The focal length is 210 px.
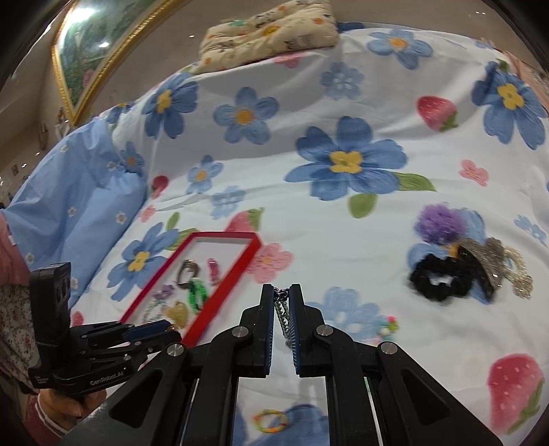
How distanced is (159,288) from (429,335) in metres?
0.477

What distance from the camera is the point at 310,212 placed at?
0.387 m

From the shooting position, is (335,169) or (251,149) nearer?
(335,169)

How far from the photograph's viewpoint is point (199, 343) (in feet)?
0.845

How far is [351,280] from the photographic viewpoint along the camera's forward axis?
260mm

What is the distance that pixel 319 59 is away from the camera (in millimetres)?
384

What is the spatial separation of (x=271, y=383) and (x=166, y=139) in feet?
2.385

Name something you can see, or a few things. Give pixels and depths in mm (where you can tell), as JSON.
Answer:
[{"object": "black scrunchie", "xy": [440, 283], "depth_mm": 183}, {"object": "cushion", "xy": [267, 35]}, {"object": "purple flower clip", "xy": [439, 221], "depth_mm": 240}, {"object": "silver chain", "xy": [283, 317]}, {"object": "small multicoloured band", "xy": [269, 420]}]

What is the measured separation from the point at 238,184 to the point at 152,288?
13.46 inches

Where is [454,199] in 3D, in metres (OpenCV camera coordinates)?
(0.318, -0.065, 0.282)

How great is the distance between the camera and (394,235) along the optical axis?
11.19 inches

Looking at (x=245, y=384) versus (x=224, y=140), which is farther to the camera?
(x=224, y=140)

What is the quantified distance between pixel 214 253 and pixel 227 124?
359 mm

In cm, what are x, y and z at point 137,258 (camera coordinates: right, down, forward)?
(-41.0, 6.6, 51.3)

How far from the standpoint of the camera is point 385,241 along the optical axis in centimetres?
28.3

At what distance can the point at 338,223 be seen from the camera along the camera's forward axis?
13.48 inches

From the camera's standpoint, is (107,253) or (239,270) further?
(107,253)

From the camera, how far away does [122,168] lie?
2.390 ft
